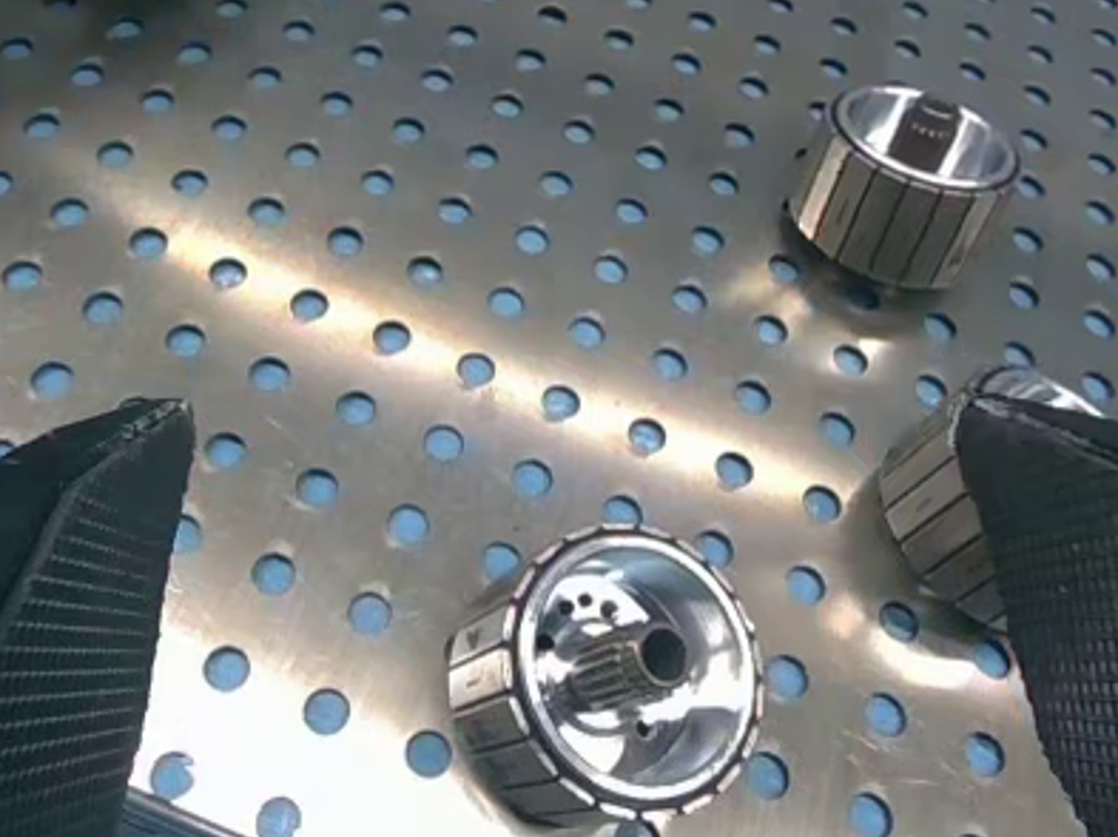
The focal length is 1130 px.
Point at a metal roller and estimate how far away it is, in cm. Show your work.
Position in the image: (906, 177)
Endpoints: (814, 148), (989, 224)
Apparent size = sqrt((989 - 814)**2 + (224 - 148)**2) = 191 px
True size ~ 3.3 cm
Depth = focal length * true size / apparent size = 1130 * 3.3 / 191 = 19.5 cm
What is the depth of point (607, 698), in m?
0.142
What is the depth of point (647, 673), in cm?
13.7
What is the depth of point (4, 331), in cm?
18.2
